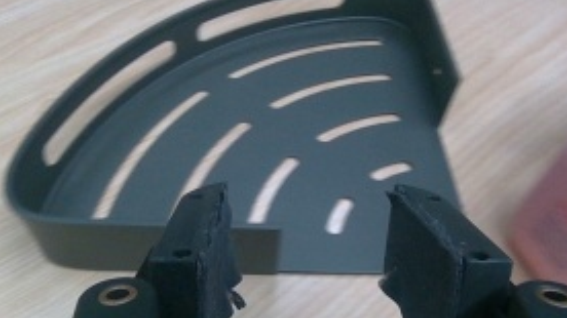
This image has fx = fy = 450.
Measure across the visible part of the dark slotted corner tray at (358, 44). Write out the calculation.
Real size ≈ 22.9 cm
Edges: (40, 122), (438, 122)
Size in the image = 438 − 40 = 398 px
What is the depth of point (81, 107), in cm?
25.0
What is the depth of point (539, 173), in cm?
26.2
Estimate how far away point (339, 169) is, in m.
0.257
